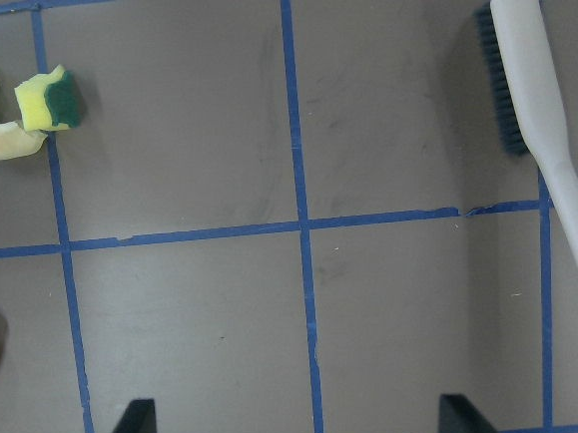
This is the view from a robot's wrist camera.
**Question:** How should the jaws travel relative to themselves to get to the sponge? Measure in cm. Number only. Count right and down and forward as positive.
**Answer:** [-20.0, -16.1, 26.4]

